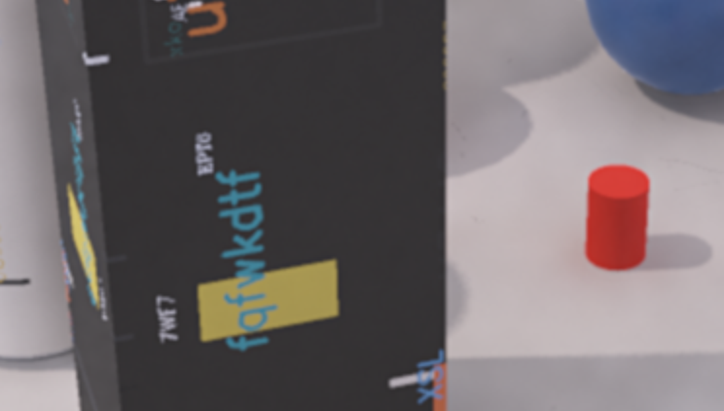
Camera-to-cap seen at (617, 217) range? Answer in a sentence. The camera is separated from the cap seen at (617, 217) by 62.6 centimetres.
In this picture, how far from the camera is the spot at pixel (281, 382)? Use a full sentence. The distance between the camera and the spot at pixel (281, 382) comes out to 50.7 centimetres.
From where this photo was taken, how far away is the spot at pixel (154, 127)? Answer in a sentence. From where the picture was taken, the spot at pixel (154, 127) is about 46.3 centimetres away.
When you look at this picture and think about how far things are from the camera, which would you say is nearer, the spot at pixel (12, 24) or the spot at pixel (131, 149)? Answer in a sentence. The nearer to the camera, of the spot at pixel (12, 24) and the spot at pixel (131, 149), is the spot at pixel (131, 149).
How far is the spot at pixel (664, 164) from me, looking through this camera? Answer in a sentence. The range from the camera to the spot at pixel (664, 164) is 68.2 centimetres.
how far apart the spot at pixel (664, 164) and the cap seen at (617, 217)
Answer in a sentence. The straight-line distance between the spot at pixel (664, 164) and the cap seen at (617, 217) is 6.1 centimetres.
